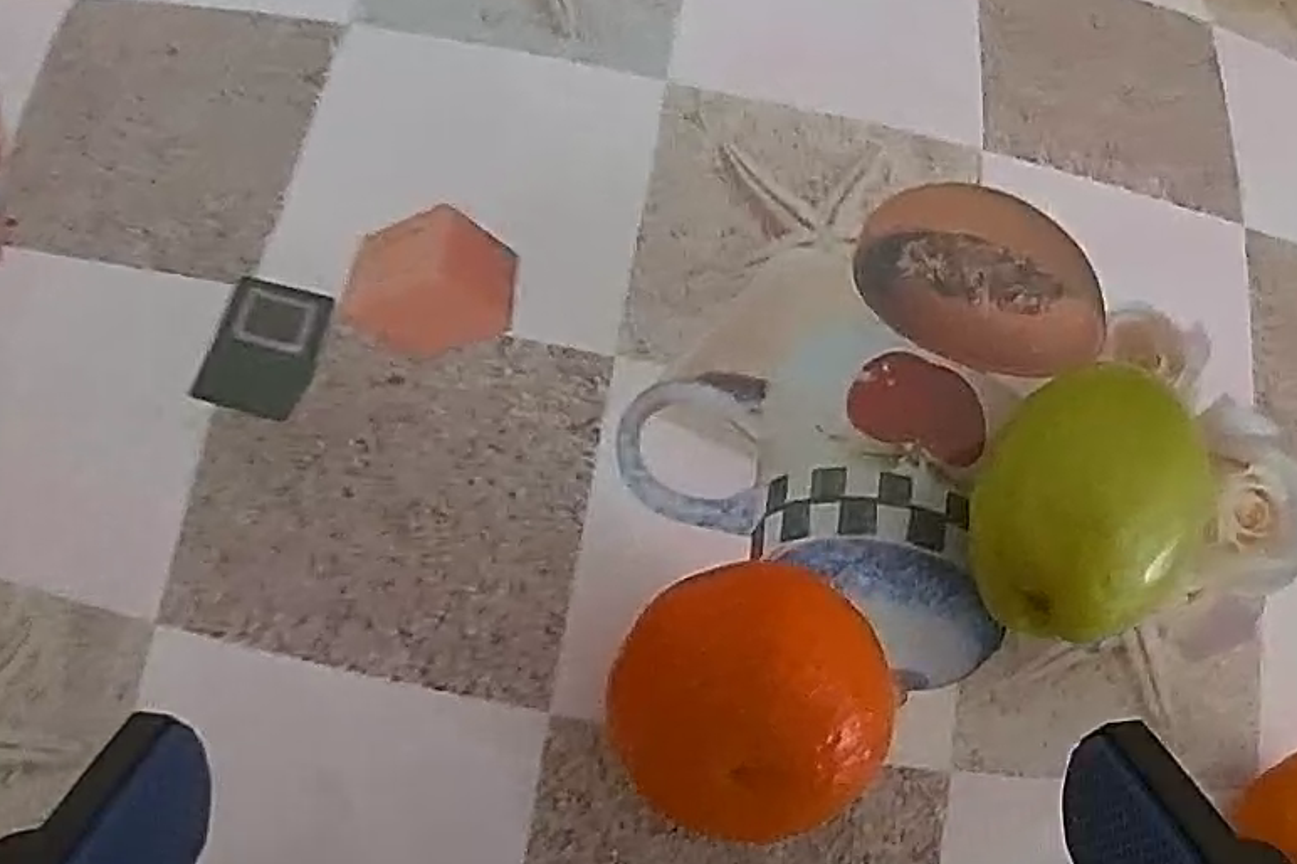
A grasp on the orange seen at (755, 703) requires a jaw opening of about 4 centimetres.
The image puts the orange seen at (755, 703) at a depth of 13 centimetres.
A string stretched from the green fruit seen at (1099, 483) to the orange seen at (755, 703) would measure 6 centimetres.
